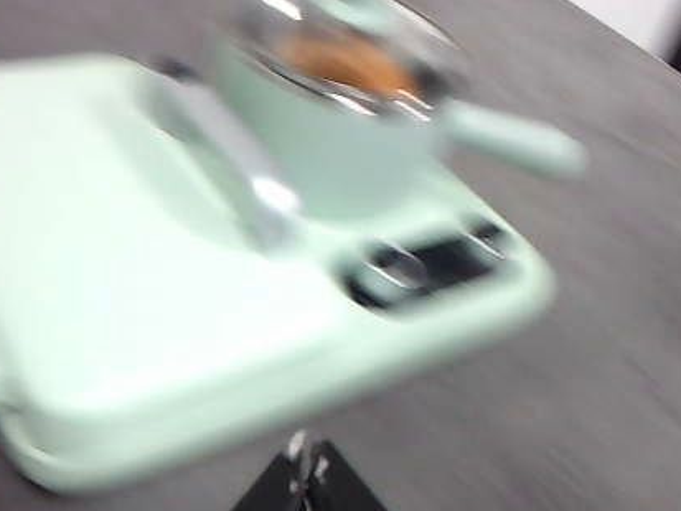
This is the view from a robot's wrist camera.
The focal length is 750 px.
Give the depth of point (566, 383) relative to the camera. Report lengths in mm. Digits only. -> 507
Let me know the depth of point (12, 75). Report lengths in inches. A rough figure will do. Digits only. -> 18
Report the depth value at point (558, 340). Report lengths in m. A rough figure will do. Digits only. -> 0.54
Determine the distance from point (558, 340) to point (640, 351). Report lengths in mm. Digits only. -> 65
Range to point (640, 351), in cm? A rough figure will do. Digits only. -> 55
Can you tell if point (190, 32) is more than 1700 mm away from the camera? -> No.
